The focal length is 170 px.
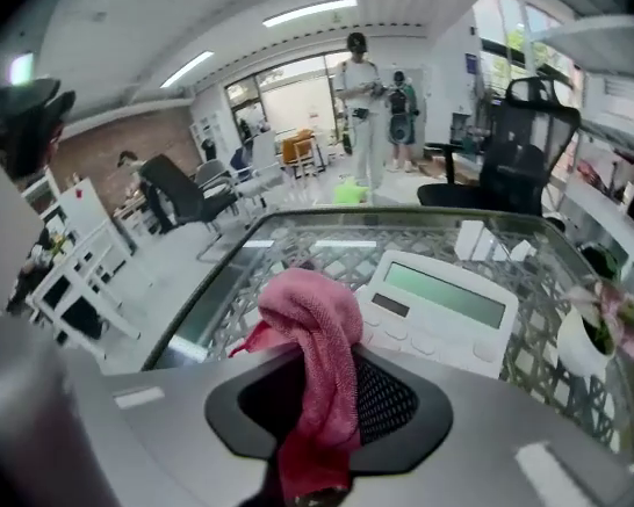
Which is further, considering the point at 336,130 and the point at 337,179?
the point at 336,130

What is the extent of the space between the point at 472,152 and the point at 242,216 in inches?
168.60

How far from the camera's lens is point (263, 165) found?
169.8cm

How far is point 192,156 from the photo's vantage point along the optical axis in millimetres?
3733

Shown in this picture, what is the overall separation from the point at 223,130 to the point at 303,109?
2.067 m

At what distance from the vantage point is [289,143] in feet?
7.175

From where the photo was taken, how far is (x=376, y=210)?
0.303m

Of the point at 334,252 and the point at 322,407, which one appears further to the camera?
the point at 334,252

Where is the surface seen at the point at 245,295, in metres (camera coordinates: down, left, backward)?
(0.053, 0.091, -0.213)

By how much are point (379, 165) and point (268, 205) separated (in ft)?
4.370

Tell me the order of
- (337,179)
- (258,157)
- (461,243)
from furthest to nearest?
(337,179) → (258,157) → (461,243)

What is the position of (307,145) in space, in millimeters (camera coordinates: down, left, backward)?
(-1612, 168, -2389)

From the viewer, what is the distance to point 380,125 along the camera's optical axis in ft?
4.359

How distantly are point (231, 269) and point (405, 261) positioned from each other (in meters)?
0.237

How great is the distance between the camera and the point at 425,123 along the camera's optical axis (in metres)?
2.470

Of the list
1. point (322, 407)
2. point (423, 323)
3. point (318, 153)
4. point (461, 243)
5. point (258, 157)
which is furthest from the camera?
point (318, 153)

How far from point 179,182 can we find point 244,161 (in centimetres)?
127.4

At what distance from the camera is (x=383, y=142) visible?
56.56 inches

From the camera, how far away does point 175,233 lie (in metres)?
2.350

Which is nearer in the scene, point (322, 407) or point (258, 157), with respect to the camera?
point (322, 407)

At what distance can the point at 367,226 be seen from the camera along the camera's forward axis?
28.1cm

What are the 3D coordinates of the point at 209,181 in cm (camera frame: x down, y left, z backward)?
(-53.9, 81.2, -117.0)

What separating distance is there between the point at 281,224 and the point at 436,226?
276 mm
